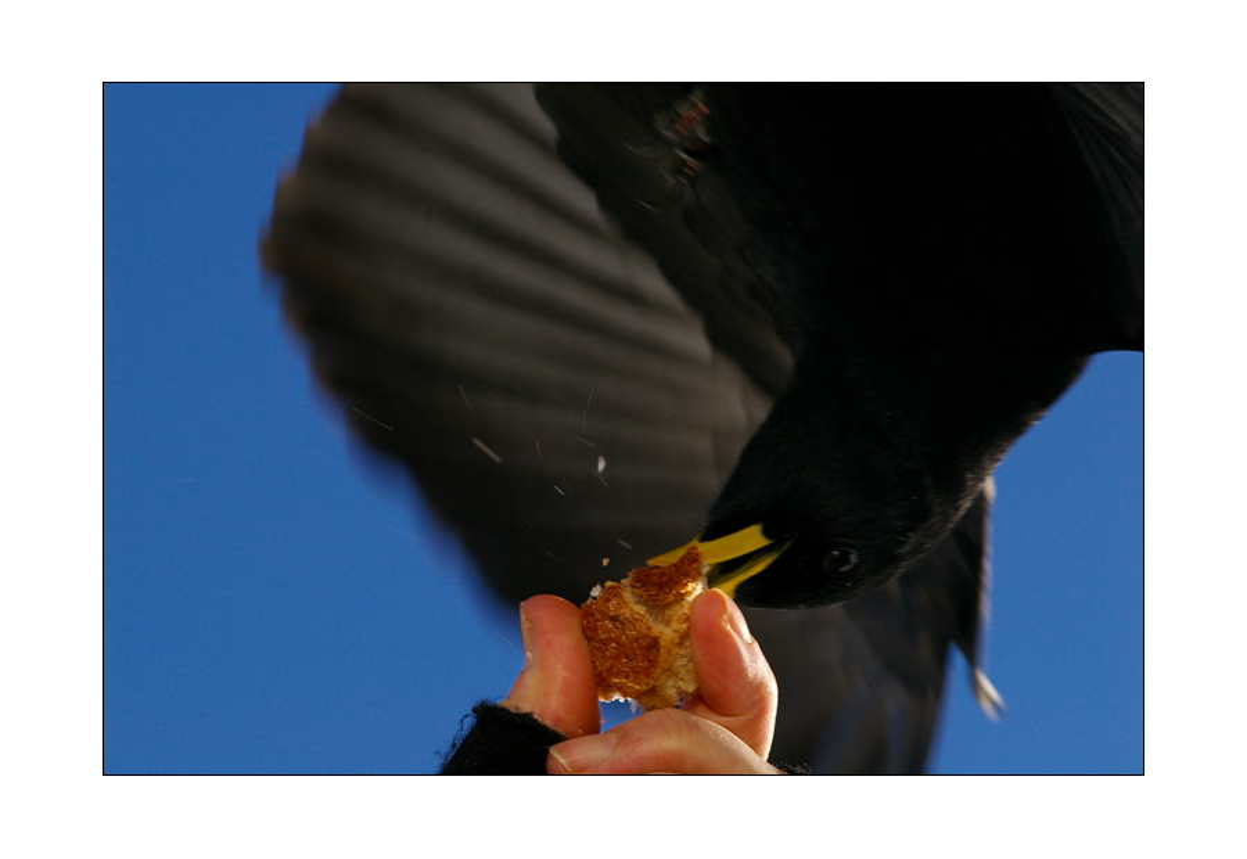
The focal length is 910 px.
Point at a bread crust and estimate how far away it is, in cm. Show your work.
Pixel: (644, 633)
Edges: (626, 697), (692, 546)
Apparent size = √((692 − 626)² + (697 − 546)²) = 165 px
Physical size ≈ 3.6 cm
Depth = focal length × physical size ÷ apparent size = 910 × 3.6 ÷ 165 = 19.9 cm
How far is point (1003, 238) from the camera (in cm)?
24.4
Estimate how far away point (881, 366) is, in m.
0.264
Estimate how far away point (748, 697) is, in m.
0.204
